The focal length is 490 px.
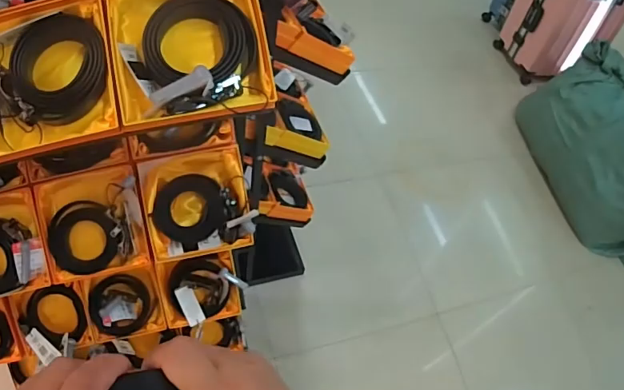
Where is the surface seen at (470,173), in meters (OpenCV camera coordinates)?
(0.638, -0.100, 1.914)

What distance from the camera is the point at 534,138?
2038 millimetres

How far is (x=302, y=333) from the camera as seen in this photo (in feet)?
4.898

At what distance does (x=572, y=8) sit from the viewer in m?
2.041

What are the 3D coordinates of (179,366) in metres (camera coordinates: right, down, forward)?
(-0.074, 0.095, 0.254)

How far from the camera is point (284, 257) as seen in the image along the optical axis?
162.9 cm

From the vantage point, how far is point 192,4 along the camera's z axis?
45.5 cm

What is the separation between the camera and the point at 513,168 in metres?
1.977

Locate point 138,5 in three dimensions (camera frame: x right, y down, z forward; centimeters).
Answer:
(-17.1, -20.1, 45.7)

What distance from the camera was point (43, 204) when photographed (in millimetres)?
623

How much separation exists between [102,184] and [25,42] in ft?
0.930

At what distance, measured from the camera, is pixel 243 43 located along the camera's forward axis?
48.2 cm

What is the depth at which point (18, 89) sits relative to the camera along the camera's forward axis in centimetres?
40.6

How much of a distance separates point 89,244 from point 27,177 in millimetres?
152
